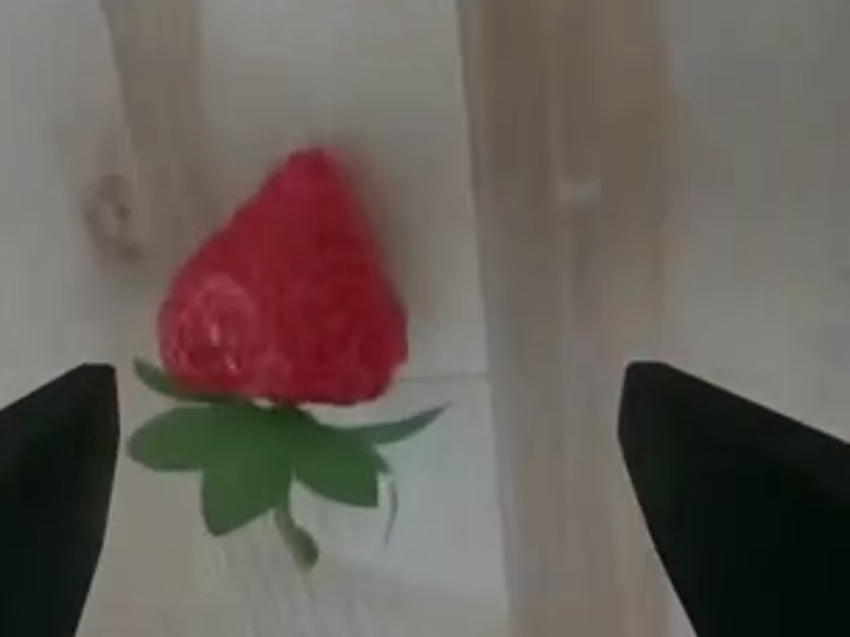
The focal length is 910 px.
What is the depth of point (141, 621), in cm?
16.9
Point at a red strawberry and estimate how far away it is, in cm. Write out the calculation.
Position in the image: (278, 317)
Edges: (160, 347), (377, 257)
Size in pixels = sqrt((377 - 160)^2 + (347 - 257)^2) = 235 px
Real size: about 3.1 cm
Depth = focal length * real size / size in pixels = 910 * 3.1 / 235 = 12.0 cm
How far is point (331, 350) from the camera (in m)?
0.114
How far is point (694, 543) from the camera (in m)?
0.090
